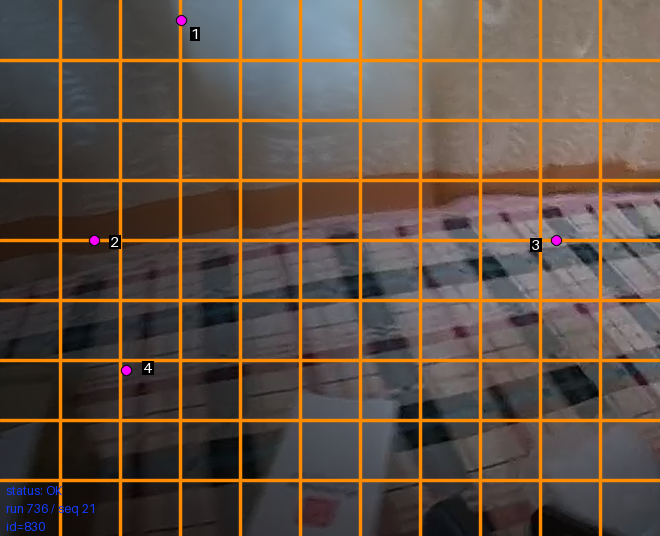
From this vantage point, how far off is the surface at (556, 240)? The camera is 0.367 m from the surface at (556, 240).
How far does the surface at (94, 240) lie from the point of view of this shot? Roughly 0.355 m.
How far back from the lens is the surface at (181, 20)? Its depth is about 0.295 m.
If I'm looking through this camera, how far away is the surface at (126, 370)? That's 0.262 m.
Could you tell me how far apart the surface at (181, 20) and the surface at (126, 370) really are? ~0.208 m
